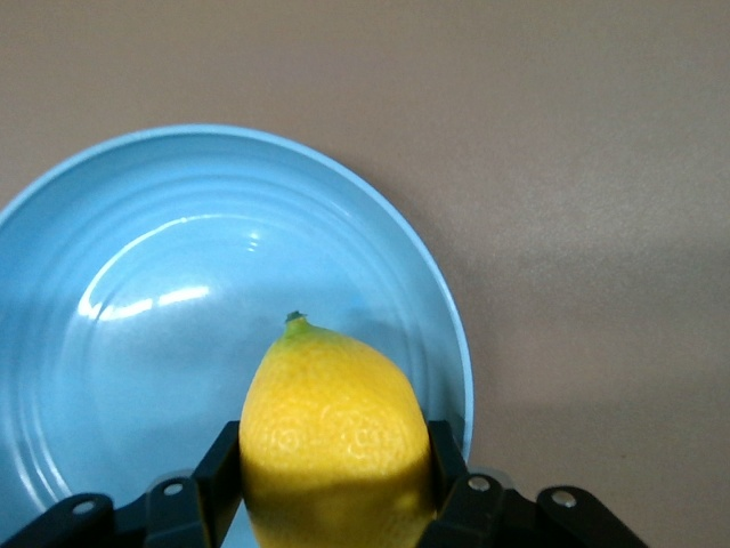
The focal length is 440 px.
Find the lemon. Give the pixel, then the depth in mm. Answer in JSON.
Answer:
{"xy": [330, 422], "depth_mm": 122}

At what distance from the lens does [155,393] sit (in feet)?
0.582

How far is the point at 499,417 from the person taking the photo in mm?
176

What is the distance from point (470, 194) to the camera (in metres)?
0.176

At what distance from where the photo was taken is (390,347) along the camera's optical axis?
0.558ft

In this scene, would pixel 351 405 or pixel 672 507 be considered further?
pixel 672 507

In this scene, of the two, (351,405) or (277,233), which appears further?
(277,233)

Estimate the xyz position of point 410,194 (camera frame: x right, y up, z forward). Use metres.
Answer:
(0.017, 0.032, 0.177)

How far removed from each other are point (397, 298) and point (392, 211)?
0.034 metres

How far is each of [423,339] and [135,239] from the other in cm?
11.9

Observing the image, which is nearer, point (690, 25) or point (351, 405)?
point (351, 405)

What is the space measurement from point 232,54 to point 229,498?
0.167 metres

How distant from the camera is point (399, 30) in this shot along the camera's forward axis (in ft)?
0.583

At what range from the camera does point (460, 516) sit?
0.312ft

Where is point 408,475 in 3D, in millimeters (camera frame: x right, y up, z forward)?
(12, -57, 124)

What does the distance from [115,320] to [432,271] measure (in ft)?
0.422

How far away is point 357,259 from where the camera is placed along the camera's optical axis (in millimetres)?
168

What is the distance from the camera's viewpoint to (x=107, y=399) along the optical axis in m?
0.178

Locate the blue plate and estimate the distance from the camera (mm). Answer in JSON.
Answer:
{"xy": [171, 262], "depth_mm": 176}
